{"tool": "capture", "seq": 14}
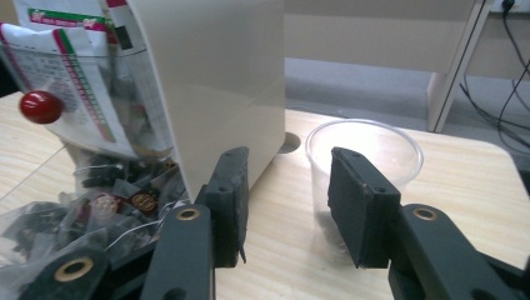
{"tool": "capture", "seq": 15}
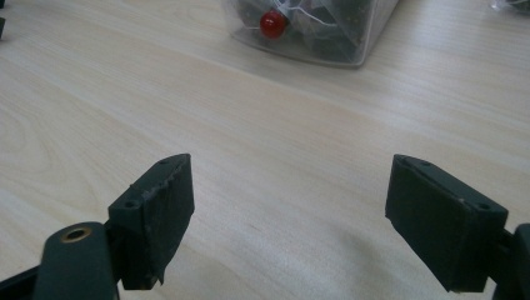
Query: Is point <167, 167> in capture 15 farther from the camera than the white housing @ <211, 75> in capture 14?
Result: No
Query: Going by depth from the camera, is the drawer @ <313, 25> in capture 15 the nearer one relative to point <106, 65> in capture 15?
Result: Yes
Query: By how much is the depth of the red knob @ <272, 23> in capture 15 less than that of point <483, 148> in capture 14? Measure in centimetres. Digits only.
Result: 13.8
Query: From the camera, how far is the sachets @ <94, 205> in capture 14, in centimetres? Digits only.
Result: 18.3
